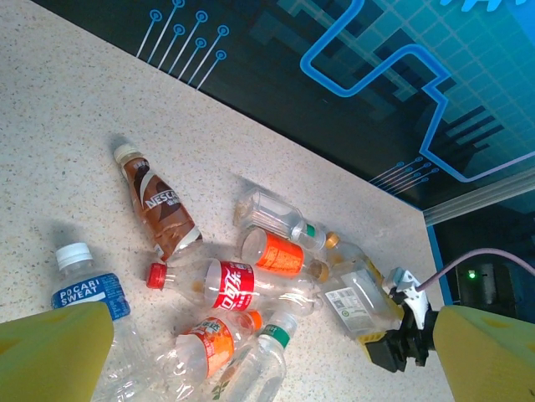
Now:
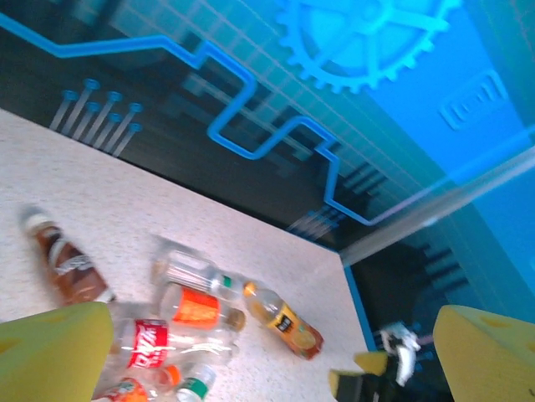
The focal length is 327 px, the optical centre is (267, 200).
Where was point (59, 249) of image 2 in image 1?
[147, 182]
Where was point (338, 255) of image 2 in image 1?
[421, 212]
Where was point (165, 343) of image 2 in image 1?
[251, 289]
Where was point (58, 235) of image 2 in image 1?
[146, 167]
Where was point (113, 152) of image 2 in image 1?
[195, 84]
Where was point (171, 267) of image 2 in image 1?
[255, 210]
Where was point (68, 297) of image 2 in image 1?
[156, 232]
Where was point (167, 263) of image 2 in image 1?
[250, 205]
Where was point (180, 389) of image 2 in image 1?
[262, 335]
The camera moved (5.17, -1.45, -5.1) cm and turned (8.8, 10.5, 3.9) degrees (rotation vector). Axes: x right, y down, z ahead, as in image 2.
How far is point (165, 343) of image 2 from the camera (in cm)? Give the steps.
In image 1: (251, 289)
Lens distortion: small
Corrected for the turn = (251, 289) rotated by (-8.8, -10.5, -3.9) degrees = (195, 352)
Shift in x = 195 − 165 = 30 px
Pixels from centre = 195 − 267 = -72 px
Depth = (focal length × move right − pixels from centre × move ahead) ÷ shift = (327 × 5.17 − (-72) × (-5.1)) ÷ 30 = (1690.59 − 367.2) ÷ 30 = 1323.39 ÷ 30 = 44.1 cm
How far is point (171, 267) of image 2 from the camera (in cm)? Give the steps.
In image 1: (255, 210)
Lens distortion: small
Corrected for the turn = (255, 210) rotated by (-8.8, -10.5, -3.9) degrees = (196, 265)
Shift in x = 196 − 171 = 25 px
Pixels from centre = 196 − 267 = -71 px
Depth = (focal length × move right − pixels from centre × move ahead) ÷ shift = (327 × 5.17 − (-71) × (-5.1)) ÷ 25 = (1690.59 − 362.1) ÷ 25 = 1328.49 ÷ 25 = 53.1 cm
